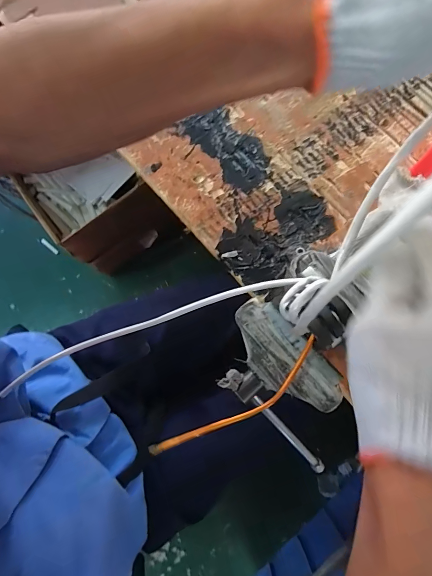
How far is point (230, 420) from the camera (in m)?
0.25
